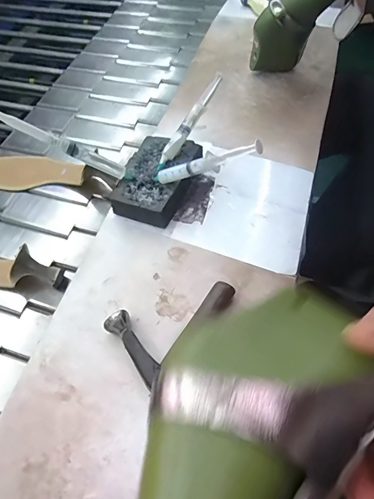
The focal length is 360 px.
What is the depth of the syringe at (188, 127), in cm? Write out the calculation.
Edge pixels: (221, 75), (158, 169)
Physical span: about 15.1 cm
Apparent span = sqrt((221 - 158)^2 + (169 - 75)^2) = 113 px
Distance = focal length * physical span / apparent span = 360 * 15.1 / 113 = 48.1 cm
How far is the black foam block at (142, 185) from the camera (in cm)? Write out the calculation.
Edge pixels: (187, 140), (145, 223)
Physical span: about 12.5 cm
Apparent span = sqrt((187 - 145)^2 + (223 - 140)^2) = 93 px
Distance = focal length * physical span / apparent span = 360 * 12.5 / 93 = 48.4 cm
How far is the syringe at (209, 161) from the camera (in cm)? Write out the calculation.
Edge pixels: (155, 180), (262, 146)
Physical span: about 12.9 cm
Apparent span = sqrt((262 - 155)^2 + (180 - 146)^2) = 112 px
Distance = focal length * physical span / apparent span = 360 * 12.9 / 112 = 41.5 cm
